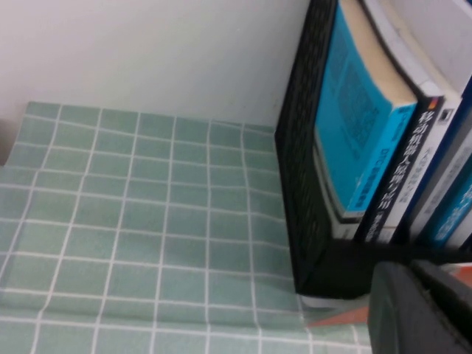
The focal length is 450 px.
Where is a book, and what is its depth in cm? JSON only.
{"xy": [367, 102], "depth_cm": 35.0}
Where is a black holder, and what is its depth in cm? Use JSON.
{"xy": [332, 267], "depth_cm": 46.0}
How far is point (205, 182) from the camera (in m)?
0.607
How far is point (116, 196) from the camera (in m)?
0.559
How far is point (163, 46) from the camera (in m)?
0.613
